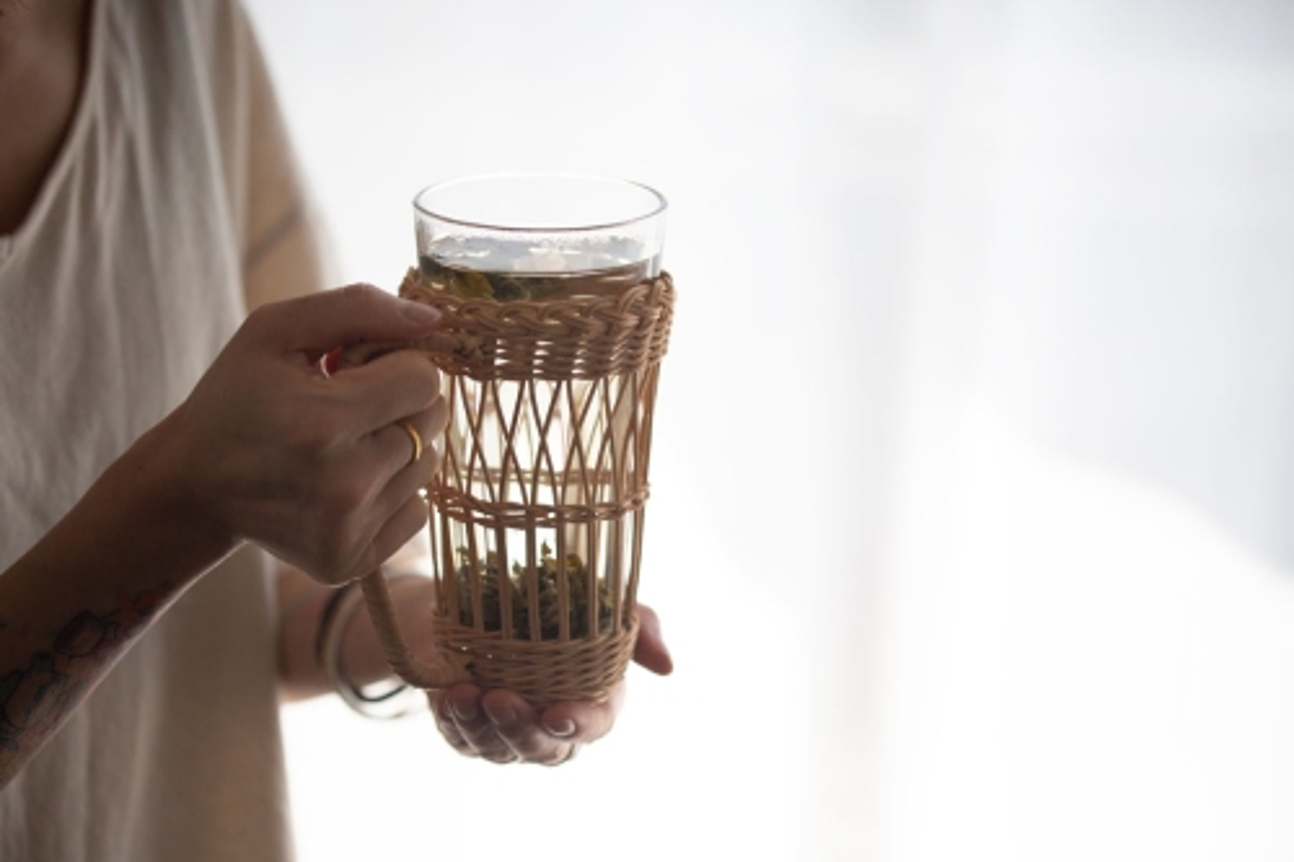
(1) What size is the basket base along its longest edge?
Solution: around 59 mm
(2) In the real world which is larger: the tall glass near (542, 423) or the glass rim?
Solution: the tall glass
(3) Depth of the tea liquid in glass near (534, 267) from the viewer?
Solution: around 553 mm
